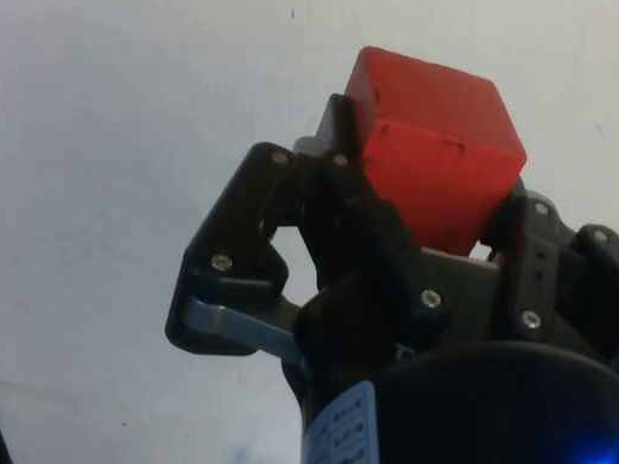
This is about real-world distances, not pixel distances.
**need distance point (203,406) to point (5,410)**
approx. 19 centimetres

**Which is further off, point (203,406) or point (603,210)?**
point (203,406)

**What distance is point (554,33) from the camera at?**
approx. 53 centimetres

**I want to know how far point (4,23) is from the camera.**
approx. 51 centimetres

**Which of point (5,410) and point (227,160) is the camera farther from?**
point (5,410)

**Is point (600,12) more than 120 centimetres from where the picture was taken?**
no

